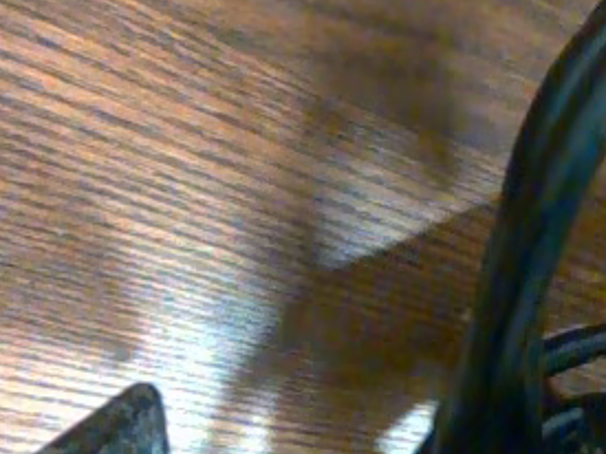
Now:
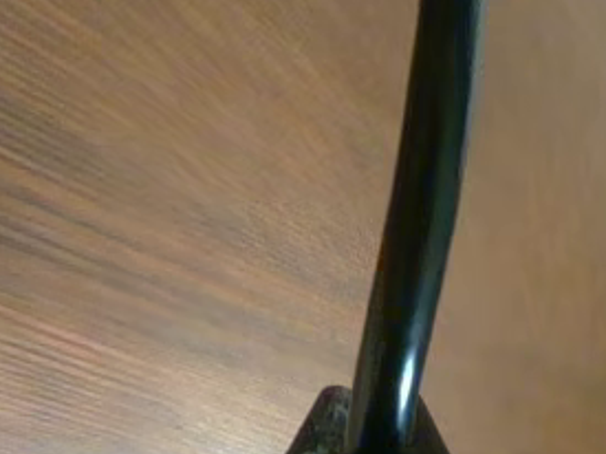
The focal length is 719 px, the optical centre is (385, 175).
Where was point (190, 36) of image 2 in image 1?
out of view
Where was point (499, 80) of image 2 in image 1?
out of view
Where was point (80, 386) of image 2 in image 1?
out of view
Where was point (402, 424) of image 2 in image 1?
on the gripper
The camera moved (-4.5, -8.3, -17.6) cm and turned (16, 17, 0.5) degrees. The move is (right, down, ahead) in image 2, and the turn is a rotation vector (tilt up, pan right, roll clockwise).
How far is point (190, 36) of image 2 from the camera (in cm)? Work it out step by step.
Same point in image 1: out of view, so can't triangulate
Depth ≈ 20.7 cm
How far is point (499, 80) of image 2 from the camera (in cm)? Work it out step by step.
Same point in image 1: out of view, so can't triangulate
Depth ≈ 28.3 cm
